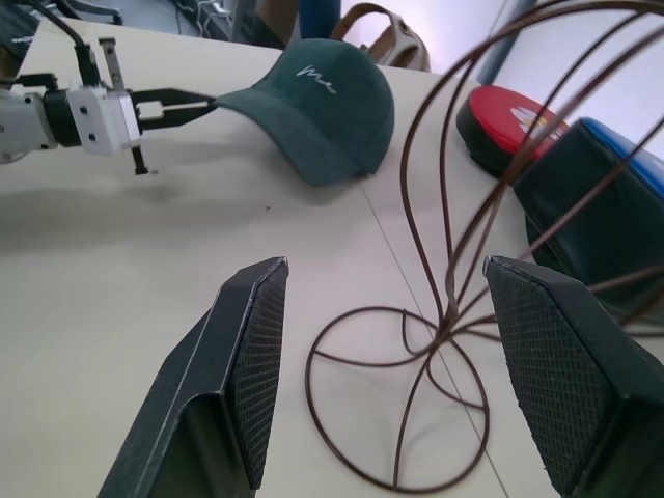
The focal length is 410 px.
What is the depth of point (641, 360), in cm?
6.1
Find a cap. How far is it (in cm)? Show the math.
Position in the image: (324, 103)
Edge pixels: (275, 65), (382, 158)
Apparent size = √((382 − 275)² + (158 − 65)²) = 142 px
Actual size ≈ 17.1 cm
Depth = focal length × actual size / apparent size = 410 × 17.1 / 142 = 49.4 cm
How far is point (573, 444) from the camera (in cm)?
6.7
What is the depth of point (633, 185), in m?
0.367
